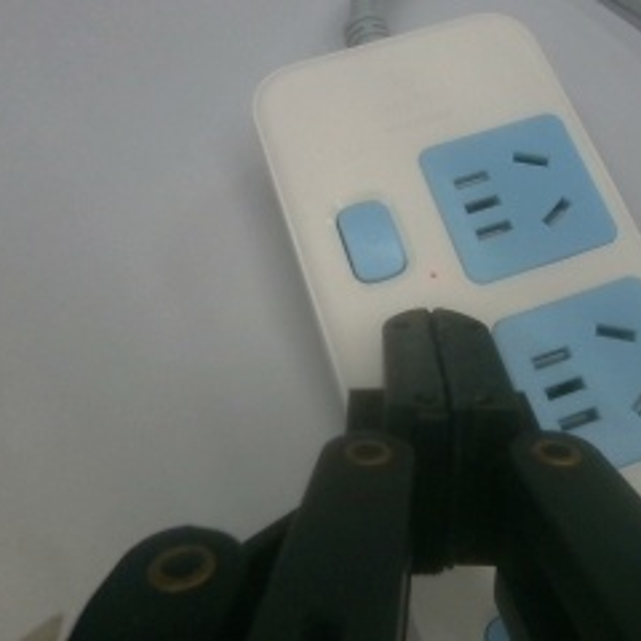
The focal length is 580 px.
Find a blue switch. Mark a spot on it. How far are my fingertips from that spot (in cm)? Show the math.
Where the fingertips would meet: pixel (424, 354), depth: about 11.2 cm
Blue switch: pixel (369, 241), depth: about 12.2 cm
Ahead = object depth - fingertip depth = 12.2 - 11.2 = 1.0 cm
Right of the fingertips: about -1.1 cm
Down from the fingertips: about -2.3 cm
Straight-line distance = sqrt(ahead^2 + right^2 + down^2) = sqrt(1.0^2 + (-1.1)^2 + (-2.3)^2) = 2.7 cm
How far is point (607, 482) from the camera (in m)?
0.065
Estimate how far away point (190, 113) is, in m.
0.166
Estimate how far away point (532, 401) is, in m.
0.111
